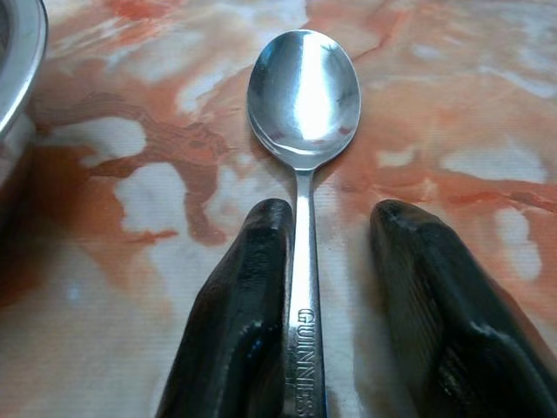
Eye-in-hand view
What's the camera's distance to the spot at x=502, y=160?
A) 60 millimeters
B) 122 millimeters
B
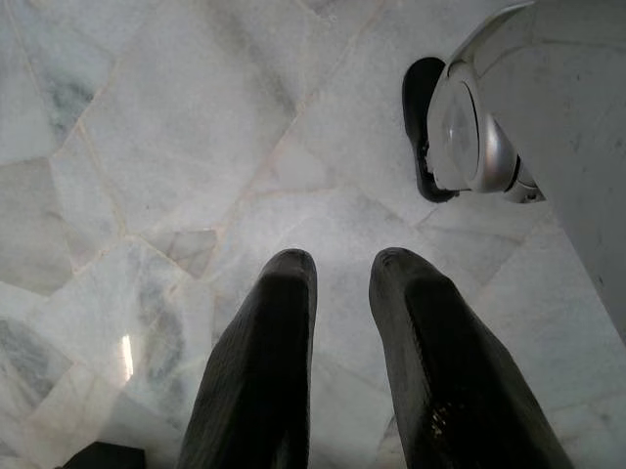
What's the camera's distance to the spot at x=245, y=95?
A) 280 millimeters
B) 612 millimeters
B
